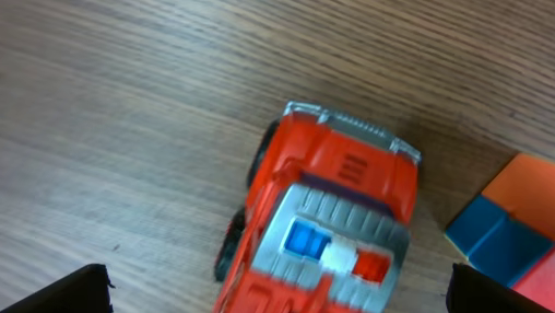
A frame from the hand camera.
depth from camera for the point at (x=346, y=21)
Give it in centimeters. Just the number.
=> 14.9
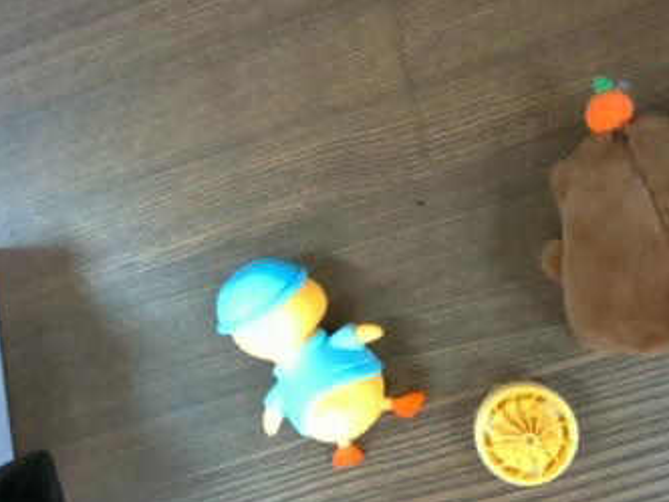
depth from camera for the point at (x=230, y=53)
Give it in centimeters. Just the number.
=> 38.4
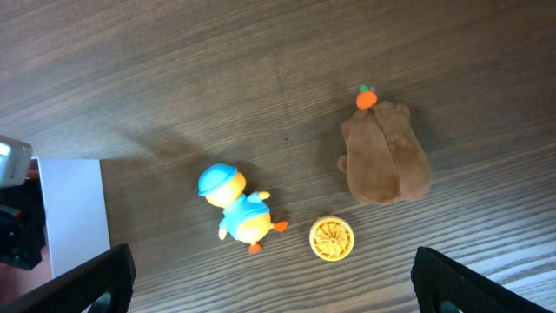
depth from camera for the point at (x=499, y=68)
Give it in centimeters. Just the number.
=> 34.3
